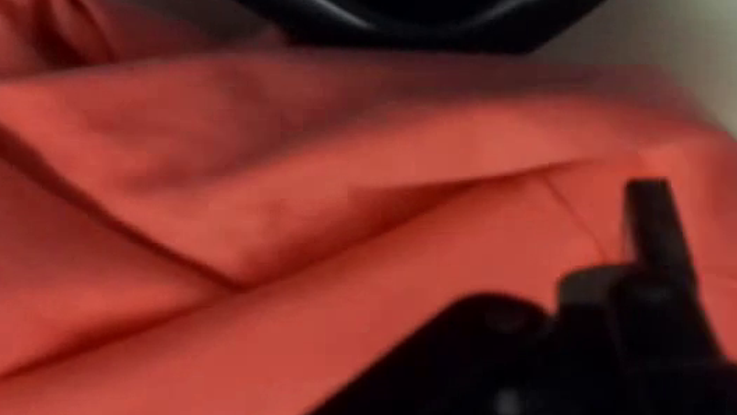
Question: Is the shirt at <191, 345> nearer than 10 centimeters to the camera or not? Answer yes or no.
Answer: No

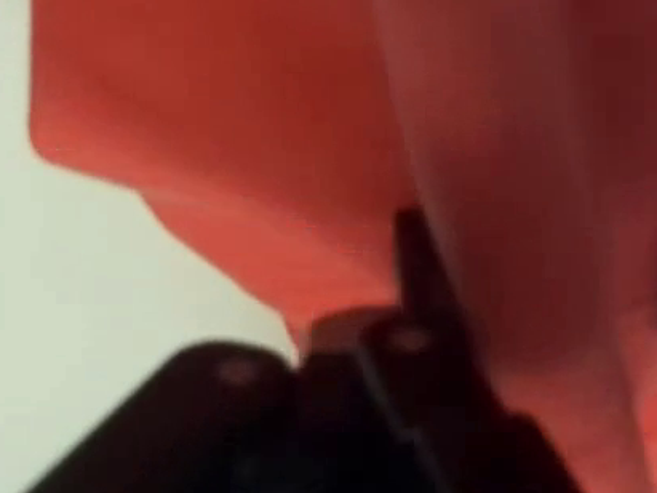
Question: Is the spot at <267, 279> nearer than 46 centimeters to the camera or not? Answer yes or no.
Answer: Yes

